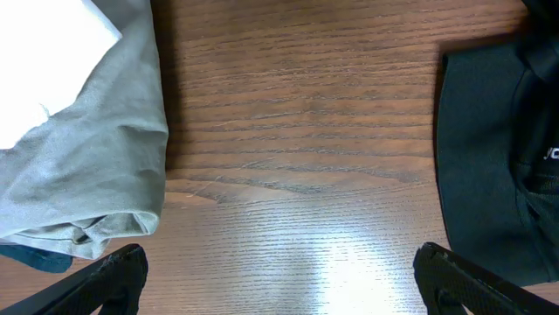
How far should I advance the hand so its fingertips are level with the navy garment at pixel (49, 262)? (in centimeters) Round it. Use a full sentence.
The gripper's remaining advance to be level with the navy garment at pixel (49, 262) is 11 cm.
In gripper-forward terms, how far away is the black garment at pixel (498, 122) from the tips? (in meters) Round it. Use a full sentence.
To be level with the black garment at pixel (498, 122), the gripper must still advance 0.15 m.
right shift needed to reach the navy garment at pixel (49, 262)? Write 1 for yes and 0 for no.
0
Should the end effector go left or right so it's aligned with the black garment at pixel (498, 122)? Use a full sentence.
Relative to my fingers, the black garment at pixel (498, 122) is on my right.
